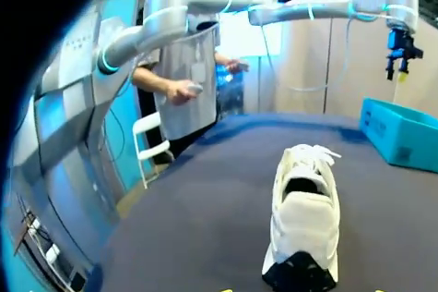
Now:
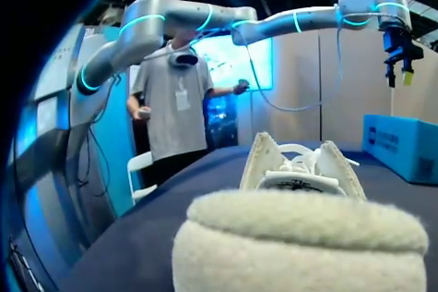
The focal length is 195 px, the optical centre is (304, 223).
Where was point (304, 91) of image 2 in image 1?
[312, 61]
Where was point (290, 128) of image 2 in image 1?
[296, 98]
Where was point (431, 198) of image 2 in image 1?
[402, 178]
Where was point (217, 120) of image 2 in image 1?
[223, 82]
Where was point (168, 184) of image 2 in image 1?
[191, 151]
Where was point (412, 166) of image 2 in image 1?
[392, 152]
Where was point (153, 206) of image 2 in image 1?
[184, 171]
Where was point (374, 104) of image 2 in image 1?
[380, 81]
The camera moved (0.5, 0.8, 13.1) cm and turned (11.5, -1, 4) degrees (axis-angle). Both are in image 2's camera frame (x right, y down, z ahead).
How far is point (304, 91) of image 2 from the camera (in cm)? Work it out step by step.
Same point in image 1: (312, 61)
Lens distortion: too large to triangulate
Depth ≈ 155.5 cm
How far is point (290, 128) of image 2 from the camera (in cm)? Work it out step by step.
Same point in image 1: (296, 98)
Lens distortion: too large to triangulate
Depth ≈ 176.9 cm
